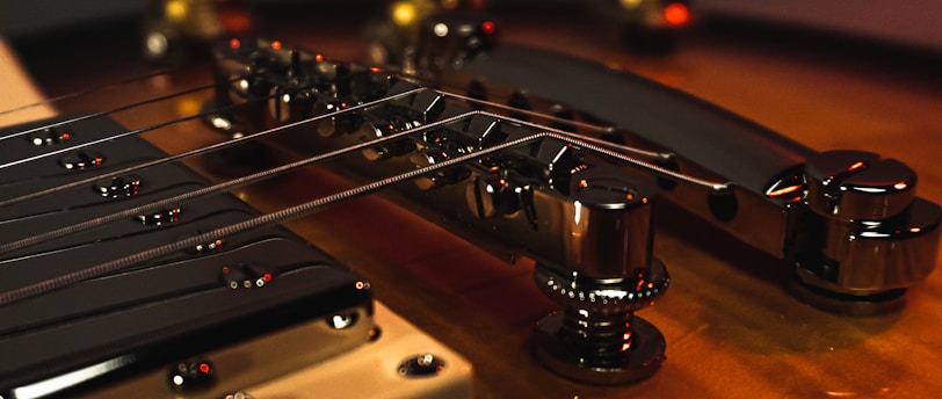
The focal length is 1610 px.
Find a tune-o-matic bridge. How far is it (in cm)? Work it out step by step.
Pixel: (478, 190)
Edges: (231, 44), (662, 340)
Size in the image = sqrt((662 - 231)**2 + (340 - 44)**2) = 523 px
Physical size ~ 7.4 cm
Depth = focal length * physical size / size in the image = 1610 * 7.4 / 523 = 22.8 cm
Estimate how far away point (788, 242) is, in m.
0.25
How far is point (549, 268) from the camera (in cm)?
22.3
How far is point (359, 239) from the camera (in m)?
0.28
